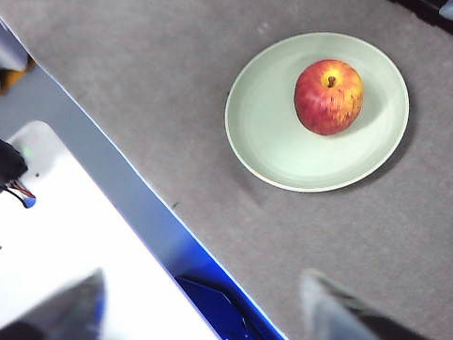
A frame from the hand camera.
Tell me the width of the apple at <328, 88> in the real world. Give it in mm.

It measures about 67 millimeters.

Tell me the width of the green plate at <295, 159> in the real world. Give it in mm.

It measures about 199 millimeters.

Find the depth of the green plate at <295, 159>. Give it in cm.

Looks like 48.4 centimeters.

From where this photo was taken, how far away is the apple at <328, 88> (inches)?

Maybe 16.9 inches.

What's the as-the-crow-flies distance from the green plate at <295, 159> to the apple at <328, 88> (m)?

I'd say 0.089 meters.

